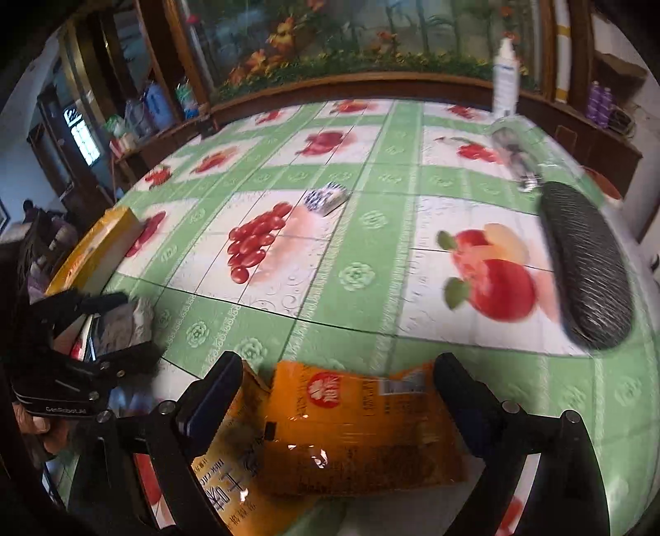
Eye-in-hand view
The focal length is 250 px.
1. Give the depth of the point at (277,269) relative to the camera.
~18.4 centimeters
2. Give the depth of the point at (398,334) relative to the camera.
~13.9 centimeters
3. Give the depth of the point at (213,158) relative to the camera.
~38.2 centimeters
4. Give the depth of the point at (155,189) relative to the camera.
~37.5 centimeters
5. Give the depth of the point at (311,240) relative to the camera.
~19.6 centimeters
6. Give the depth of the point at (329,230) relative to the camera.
~20.1 centimeters
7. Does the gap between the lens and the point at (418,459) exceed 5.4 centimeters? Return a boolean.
true
